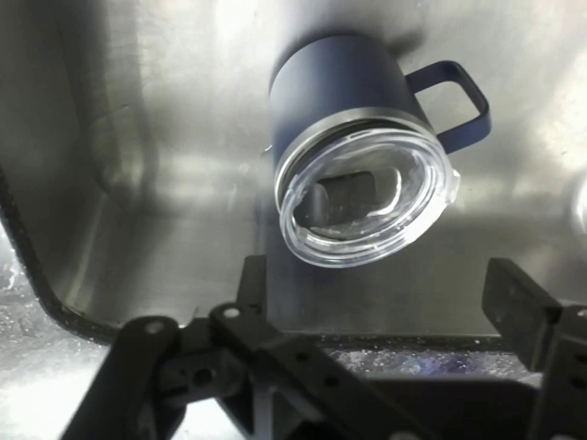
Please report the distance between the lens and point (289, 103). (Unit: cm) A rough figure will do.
25

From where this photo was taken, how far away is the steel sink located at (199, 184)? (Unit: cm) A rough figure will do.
33

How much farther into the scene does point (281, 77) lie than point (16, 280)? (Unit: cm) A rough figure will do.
7

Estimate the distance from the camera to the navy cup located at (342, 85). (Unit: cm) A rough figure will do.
23

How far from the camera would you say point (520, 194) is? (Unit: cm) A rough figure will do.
38

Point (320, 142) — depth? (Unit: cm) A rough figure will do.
21

